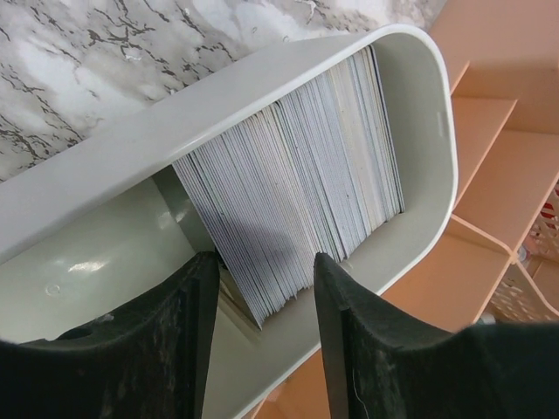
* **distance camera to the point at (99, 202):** 9cm
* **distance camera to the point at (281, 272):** 16cm
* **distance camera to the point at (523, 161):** 23cm
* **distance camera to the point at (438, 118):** 16cm
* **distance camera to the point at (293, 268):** 16cm
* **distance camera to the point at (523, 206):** 21cm
